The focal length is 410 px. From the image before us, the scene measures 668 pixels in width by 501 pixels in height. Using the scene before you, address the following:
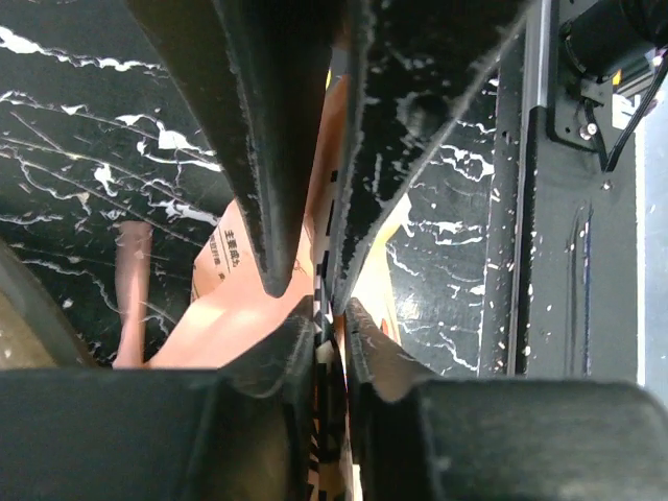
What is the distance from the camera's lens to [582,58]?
1.225ft

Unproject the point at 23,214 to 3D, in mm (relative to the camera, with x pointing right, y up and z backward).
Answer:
(-188, 24, -242)

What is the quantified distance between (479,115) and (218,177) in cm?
23.1

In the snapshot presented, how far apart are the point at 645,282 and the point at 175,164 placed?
42.2 cm

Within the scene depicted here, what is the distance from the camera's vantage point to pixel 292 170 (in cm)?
10.5

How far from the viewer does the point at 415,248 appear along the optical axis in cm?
31.7

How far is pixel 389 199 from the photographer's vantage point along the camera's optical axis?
8.5 cm

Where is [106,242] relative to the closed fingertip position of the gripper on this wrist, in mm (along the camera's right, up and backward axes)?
(-141, 27, -104)

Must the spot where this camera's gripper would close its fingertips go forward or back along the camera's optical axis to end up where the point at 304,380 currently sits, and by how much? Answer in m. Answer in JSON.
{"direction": "back", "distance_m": 0.057}

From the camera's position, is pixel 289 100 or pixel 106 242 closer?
pixel 289 100

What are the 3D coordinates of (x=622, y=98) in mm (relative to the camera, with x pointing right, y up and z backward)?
(291, 158, -409)

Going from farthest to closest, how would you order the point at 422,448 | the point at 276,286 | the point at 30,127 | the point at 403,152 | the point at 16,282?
the point at 30,127, the point at 16,282, the point at 276,286, the point at 403,152, the point at 422,448

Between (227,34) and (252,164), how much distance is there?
2.9 cm

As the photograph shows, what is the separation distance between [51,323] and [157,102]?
16.7 cm

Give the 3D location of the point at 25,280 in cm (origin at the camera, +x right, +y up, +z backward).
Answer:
(-13.5, -1.1, -17.5)

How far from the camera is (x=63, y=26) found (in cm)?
26.4

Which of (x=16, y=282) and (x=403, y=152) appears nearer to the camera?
(x=403, y=152)

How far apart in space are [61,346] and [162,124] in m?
0.16

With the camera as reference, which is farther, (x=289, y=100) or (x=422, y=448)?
(x=289, y=100)

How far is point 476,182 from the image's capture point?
0.34m

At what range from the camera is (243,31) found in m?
0.06

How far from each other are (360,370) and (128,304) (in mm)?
215

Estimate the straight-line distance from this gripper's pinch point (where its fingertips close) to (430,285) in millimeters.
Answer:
183

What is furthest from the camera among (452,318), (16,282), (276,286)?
(452,318)

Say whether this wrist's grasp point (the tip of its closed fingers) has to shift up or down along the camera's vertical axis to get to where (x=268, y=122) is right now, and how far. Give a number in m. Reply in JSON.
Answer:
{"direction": "up", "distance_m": 0.046}

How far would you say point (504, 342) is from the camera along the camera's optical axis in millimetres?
343

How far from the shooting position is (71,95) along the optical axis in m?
0.26
